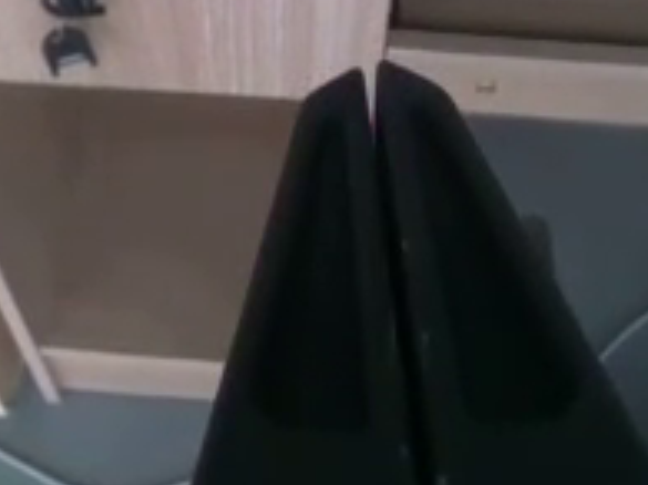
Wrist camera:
Operator: Is it point (8,61) or point (1,177) that's farther from the camera?
Robot: Point (1,177)
Operator: Would you say point (227,68) or point (91,423) is farther from the camera?
Robot: Point (91,423)
Operator: please estimate depth for point (559,91)
Robot: ~21.4 in
Operator: Need depth of point (563,224) from the camera.
Robot: ~45.6 in
Operator: How far off is point (1,177) from point (91,423)?
Robot: ~13.1 in
Operator: Kindly provide the distance between point (161,214) and point (227,68).
Robot: ~19.3 in
Operator: What depth would a depth sensor at the camera report for point (161,214)?
Robot: ~39.7 in
